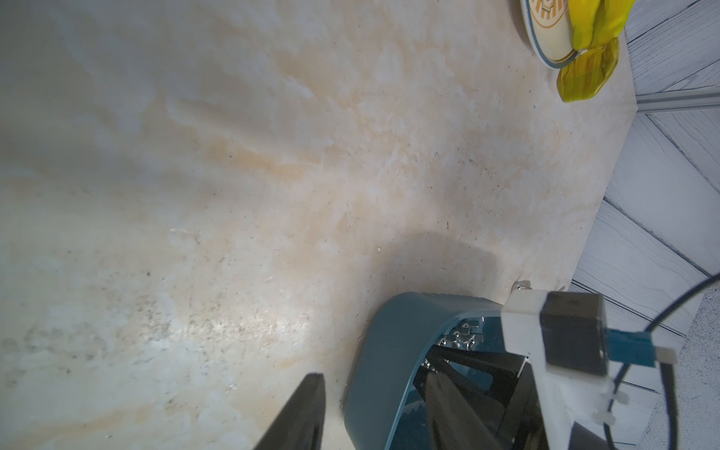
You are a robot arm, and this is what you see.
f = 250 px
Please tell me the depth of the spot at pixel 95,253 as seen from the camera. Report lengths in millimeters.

Roughly 109 mm.

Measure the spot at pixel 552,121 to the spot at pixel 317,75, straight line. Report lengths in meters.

Roughly 0.346 m.

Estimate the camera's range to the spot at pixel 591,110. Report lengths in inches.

Roughly 16.4 in.

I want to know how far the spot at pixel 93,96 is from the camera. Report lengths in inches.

Roughly 3.8 in.

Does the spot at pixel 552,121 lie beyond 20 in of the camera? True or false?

False.

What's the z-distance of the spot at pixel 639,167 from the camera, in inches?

Roughly 23.5 in.

